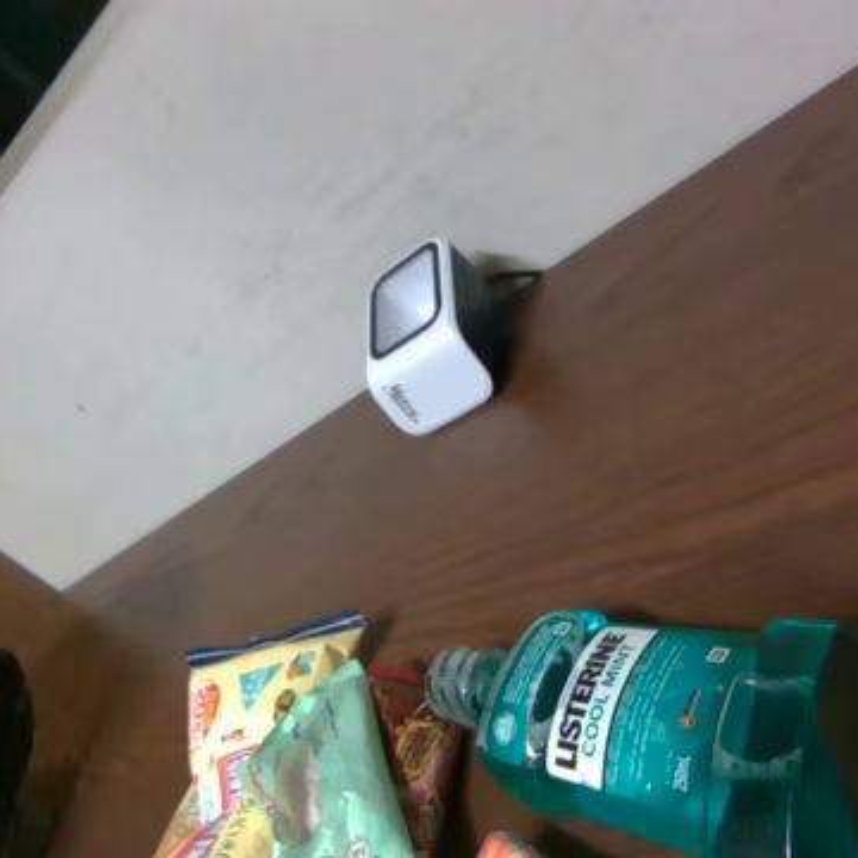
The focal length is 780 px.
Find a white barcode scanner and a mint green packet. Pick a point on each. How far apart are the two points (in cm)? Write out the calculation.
White barcode scanner: at (430, 342), depth ≈ 52.2 cm
Mint green packet: at (334, 787), depth ≈ 30.0 cm
Gap across the image ≈ 20.2 cm
Depth gap = 52.2 - 30.0 = 22.2 cm
Distance = sqrt(gap across the image^2 + depth gap^2) = sqrt(20.2^2 + 22.2^2) = 30.0 cm
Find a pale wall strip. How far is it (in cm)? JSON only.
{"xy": [251, 215], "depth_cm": 64.4}
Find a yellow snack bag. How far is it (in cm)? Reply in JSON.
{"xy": [258, 687], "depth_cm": 41.3}
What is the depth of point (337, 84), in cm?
56.1
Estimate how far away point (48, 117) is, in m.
0.63
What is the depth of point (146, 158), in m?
0.63
